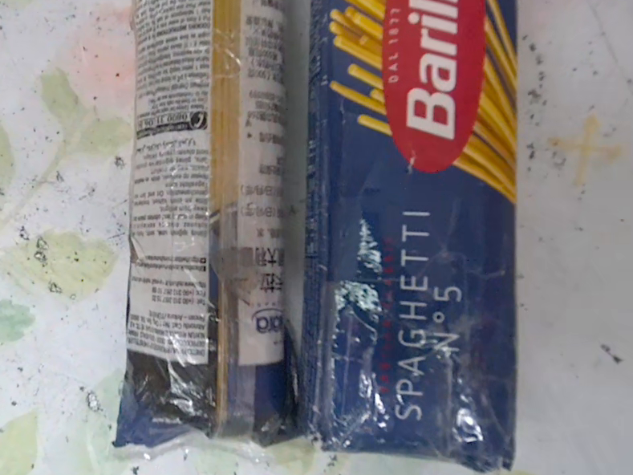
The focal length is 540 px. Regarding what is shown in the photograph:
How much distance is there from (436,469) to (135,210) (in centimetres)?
15.6

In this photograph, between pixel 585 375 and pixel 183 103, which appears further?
pixel 585 375

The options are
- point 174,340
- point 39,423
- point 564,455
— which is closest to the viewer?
point 174,340

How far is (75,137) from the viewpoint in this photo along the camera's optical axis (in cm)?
23.1

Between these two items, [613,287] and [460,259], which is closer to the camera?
[460,259]

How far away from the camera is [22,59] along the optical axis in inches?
9.03

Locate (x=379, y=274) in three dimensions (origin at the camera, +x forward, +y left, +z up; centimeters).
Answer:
(20.7, -1.8, -1.2)

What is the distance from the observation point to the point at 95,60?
0.23 m

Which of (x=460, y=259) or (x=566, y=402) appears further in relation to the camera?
(x=566, y=402)

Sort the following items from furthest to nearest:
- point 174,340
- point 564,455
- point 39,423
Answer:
point 564,455
point 39,423
point 174,340

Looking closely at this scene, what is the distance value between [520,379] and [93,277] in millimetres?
179

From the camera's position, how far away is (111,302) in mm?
230

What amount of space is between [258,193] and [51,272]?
0.10 meters

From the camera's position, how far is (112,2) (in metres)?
0.24

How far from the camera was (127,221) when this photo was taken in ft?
0.76

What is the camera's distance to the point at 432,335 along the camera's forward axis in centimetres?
20.7

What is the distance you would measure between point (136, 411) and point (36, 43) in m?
0.17

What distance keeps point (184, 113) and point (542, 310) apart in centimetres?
15.9

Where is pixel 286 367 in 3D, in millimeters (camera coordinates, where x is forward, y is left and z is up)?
(224, 15, -49)

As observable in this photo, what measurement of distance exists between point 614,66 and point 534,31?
0.103ft

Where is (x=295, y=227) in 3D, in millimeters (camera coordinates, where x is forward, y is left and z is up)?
(243, 12, 4)

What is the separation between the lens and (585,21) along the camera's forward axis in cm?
26.1

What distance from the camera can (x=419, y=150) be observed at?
0.21 m
